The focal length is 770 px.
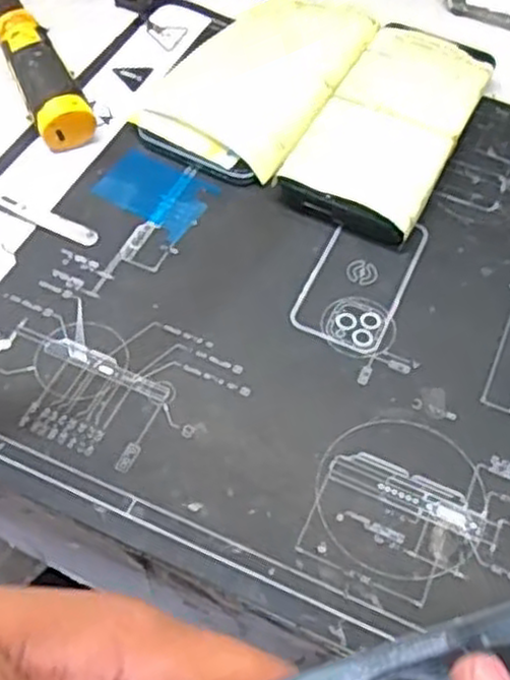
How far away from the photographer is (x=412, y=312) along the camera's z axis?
38.1 centimetres

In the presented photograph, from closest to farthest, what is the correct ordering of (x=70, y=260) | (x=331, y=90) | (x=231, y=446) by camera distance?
(x=231, y=446), (x=70, y=260), (x=331, y=90)

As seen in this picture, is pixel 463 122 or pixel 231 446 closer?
pixel 231 446

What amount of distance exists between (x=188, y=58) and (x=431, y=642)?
392 mm

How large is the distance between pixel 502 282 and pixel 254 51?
211 millimetres

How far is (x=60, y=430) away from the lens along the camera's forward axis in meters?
0.35

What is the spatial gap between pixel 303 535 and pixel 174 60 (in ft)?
1.04

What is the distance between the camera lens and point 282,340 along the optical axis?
0.38 m

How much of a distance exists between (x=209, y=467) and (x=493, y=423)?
130 millimetres

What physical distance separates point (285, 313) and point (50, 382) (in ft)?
0.38

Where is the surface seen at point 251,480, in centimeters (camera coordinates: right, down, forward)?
(-0.1, 6.0, 33.6)

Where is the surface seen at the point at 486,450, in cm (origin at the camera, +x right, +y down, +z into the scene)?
(10.4, 5.0, 34.3)

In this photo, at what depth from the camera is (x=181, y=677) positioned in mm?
178

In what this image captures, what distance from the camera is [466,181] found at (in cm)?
43.0

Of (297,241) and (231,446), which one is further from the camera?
(297,241)

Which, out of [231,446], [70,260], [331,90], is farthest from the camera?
[331,90]

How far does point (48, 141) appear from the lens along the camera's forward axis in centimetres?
43.2

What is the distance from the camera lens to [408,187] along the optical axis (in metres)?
0.40

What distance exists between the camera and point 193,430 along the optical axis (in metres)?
0.35

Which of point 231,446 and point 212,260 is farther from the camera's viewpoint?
point 212,260

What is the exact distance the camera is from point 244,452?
1.128 ft

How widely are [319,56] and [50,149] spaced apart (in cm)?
17.0

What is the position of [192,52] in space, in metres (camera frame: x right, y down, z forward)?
(-0.039, -0.180, 0.479)
